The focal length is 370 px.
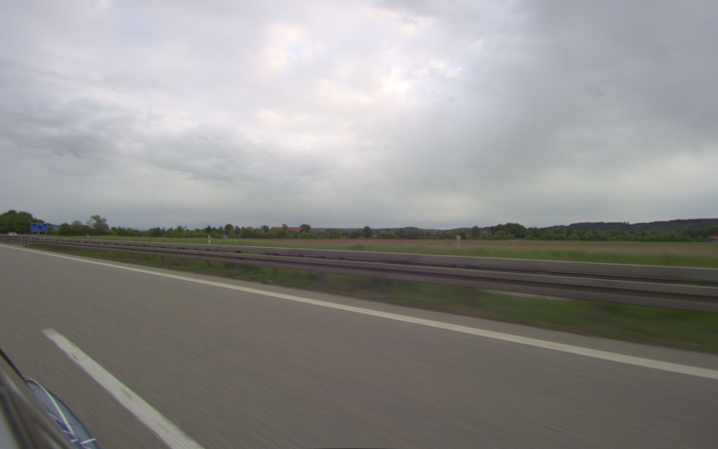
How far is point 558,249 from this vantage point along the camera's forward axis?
71.8 feet

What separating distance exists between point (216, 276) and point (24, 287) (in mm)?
4797

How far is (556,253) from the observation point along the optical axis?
2119 cm

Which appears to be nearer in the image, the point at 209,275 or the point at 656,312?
the point at 656,312

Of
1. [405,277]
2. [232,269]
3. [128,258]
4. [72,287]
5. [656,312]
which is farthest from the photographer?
[128,258]

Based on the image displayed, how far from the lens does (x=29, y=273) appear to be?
13.5 m

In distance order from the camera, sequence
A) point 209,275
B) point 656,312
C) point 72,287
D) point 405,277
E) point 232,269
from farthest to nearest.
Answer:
point 232,269, point 209,275, point 72,287, point 405,277, point 656,312

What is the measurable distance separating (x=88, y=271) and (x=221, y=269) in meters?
5.22

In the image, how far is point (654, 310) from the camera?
5.92 m

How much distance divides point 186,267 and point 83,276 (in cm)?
333

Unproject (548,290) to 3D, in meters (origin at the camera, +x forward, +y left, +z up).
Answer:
(5.78, -3.02, -1.01)

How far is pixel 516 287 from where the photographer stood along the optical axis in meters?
6.06

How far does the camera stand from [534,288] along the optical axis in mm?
5883

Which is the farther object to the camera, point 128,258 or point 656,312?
point 128,258

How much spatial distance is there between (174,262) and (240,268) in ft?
19.0

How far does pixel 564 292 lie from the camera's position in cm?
562

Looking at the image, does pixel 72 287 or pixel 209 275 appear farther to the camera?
pixel 209 275

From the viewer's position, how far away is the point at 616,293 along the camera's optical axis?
5218 millimetres

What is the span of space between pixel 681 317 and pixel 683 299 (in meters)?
1.13

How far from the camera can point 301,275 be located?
10730 mm

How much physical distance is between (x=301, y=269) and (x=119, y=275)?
7.21 m

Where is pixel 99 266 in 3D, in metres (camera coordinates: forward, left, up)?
(15.85, 10.80, -1.81)

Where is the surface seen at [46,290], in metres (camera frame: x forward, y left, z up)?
(9.46, 7.77, -1.66)
